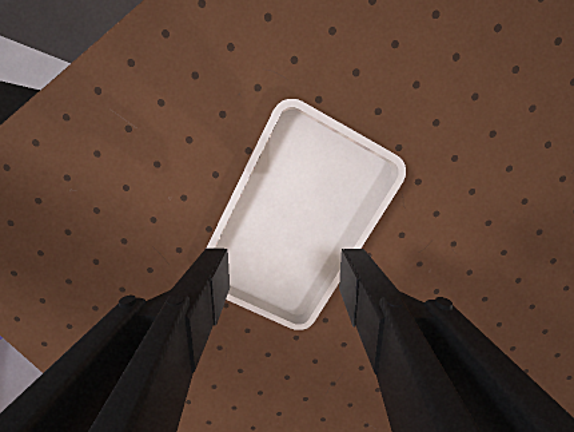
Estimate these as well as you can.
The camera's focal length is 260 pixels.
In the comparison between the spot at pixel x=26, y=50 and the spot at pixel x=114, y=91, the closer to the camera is the spot at pixel x=114, y=91.
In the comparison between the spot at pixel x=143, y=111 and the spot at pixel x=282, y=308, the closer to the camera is the spot at pixel x=143, y=111.
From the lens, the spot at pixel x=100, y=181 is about 19 cm away.
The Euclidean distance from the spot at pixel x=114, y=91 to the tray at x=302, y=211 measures 16 cm.
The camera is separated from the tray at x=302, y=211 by 20 cm.
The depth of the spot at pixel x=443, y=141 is 19 cm.
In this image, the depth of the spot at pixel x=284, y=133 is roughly 18 cm.
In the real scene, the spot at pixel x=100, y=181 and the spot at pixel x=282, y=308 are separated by 18 cm, point to point.
